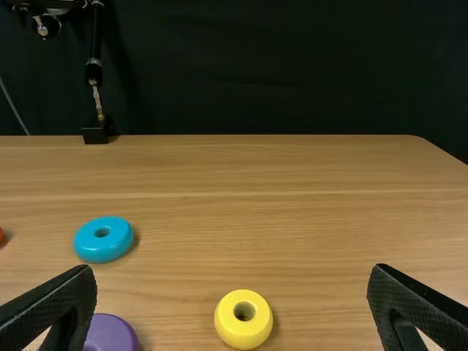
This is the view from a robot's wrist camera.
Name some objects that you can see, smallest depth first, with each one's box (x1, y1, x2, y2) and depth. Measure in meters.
purple ring: [83, 314, 140, 351], 0.218 m
yellow ring: [214, 290, 273, 350], 0.243 m
blue ring: [74, 216, 134, 263], 0.306 m

